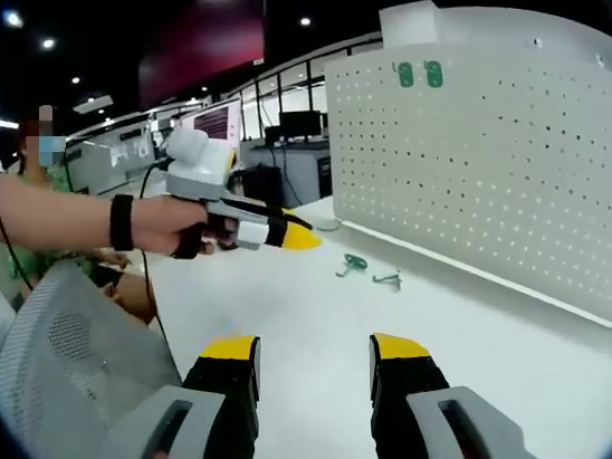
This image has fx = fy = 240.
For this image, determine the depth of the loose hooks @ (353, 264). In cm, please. 38.9 centimetres, roughly.
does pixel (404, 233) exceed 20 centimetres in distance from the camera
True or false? true
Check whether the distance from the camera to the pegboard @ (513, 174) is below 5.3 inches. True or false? false
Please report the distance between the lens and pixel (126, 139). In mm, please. It's roughly 4390 millimetres from the lens.
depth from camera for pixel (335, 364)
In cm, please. Depth: 22.5 centimetres.
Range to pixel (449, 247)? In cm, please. About 35.3 centimetres.
